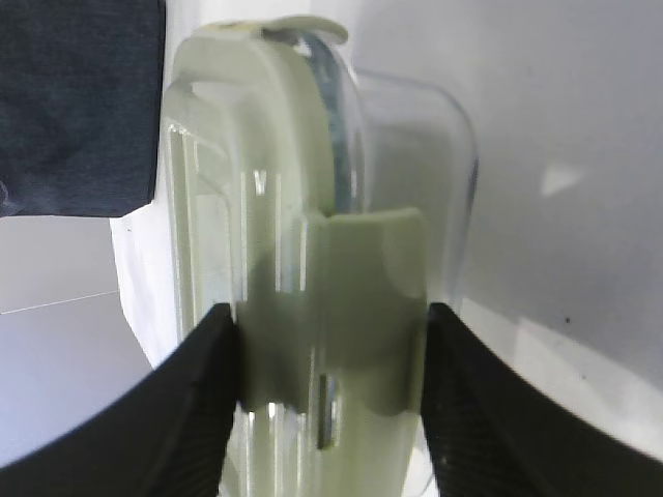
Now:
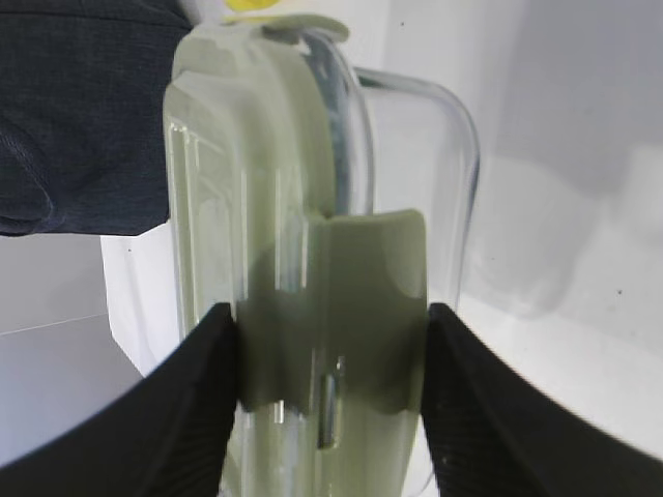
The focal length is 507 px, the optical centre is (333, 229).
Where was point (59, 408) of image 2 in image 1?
[87, 381]
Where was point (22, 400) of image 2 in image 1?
[52, 373]
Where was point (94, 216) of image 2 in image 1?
[70, 198]
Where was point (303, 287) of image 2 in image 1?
moved
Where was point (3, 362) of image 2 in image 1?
[34, 337]
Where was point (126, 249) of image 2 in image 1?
[126, 228]
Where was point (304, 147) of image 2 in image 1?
moved
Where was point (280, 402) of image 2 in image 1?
moved
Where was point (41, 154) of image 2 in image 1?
out of view
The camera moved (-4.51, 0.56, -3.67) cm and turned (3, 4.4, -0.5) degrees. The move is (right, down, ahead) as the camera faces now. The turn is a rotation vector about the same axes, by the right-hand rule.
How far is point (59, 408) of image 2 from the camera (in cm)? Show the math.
In image 1: (87, 381)
Lens distortion: small
Corrected for the turn = (87, 381) rotated by (-3, -4.4, 0.5) degrees = (30, 415)
Disparity in x = 30 - 59 = -29 px
Pixels from centre = 30 - 333 = -303 px
Depth = (focal length · move right - pixels from centre · move ahead) / disparity = (507 · (-4.51) - (-303) · (-3.67)) / (-29) = (-2286.57 - 1112.01) / (-29) = -3398.58 / (-29) = 117.2 cm
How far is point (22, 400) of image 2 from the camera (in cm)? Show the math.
In image 1: (52, 373)
Lens distortion: small
Corrected for the turn = (52, 373) rotated by (-3, -4.4, 0.5) degrees = (-8, 407)
Disparity in x = -8 - 22 = -30 px
Pixels from centre = -8 - 333 = -341 px
Depth = (focal length · move right - pixels from centre · move ahead) / disparity = (507 · (-4.51) - (-341) · (-3.67)) / (-30) = (-2286.57 - 1251.47) / (-30) = -3538.04 / (-30) = 117.9 cm
